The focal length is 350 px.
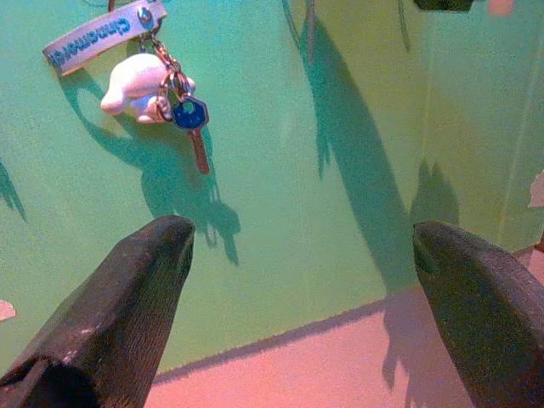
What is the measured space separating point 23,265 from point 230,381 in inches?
8.43

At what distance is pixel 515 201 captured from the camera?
0.38 metres

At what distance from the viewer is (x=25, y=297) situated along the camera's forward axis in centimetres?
23.6

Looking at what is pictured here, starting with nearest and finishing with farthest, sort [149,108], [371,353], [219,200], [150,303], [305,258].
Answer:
[150,303] < [149,108] < [219,200] < [305,258] < [371,353]

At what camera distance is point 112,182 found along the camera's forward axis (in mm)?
226

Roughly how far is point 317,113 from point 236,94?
64 mm

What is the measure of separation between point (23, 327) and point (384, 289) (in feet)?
1.03

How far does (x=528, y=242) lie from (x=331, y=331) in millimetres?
267

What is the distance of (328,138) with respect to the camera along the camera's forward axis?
0.885 feet

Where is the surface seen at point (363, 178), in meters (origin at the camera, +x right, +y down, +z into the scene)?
(0.077, -0.021, 0.295)

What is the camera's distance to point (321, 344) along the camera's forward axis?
14.37 inches

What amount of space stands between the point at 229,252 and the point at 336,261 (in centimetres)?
10.3

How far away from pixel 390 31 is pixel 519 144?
198 millimetres

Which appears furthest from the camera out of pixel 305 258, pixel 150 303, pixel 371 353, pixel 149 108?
pixel 371 353

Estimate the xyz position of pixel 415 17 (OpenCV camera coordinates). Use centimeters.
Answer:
(10.7, -14.1, 25.8)

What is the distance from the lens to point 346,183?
0.29 m

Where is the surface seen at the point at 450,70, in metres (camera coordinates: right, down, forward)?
(0.147, -0.111, 0.285)

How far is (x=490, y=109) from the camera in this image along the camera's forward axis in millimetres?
316

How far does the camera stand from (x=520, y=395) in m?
0.06

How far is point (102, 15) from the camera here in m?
0.18

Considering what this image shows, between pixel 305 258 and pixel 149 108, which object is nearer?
pixel 149 108

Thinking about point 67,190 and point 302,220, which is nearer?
point 67,190

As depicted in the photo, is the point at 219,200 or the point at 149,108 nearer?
the point at 149,108
